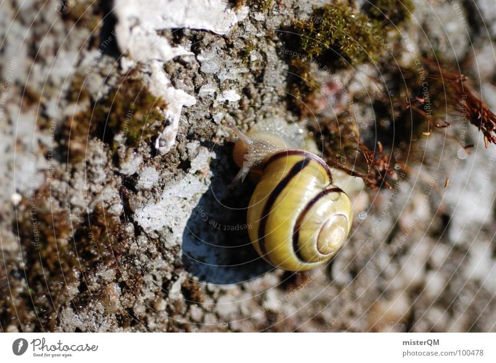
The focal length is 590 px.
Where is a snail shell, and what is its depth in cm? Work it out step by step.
Position in the image: (292, 204)
Endpoints: (258, 133), (321, 264)
Apparent size = sqrt((321 - 258)^2 + (264 - 133)^2) = 145 px
True size ≈ 2.2 cm
Depth = focal length * true size / apparent size = 590 * 2.2 / 145 = 9.0 cm
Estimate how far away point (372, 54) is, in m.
0.096
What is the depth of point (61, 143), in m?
0.089
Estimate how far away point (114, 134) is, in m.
0.089
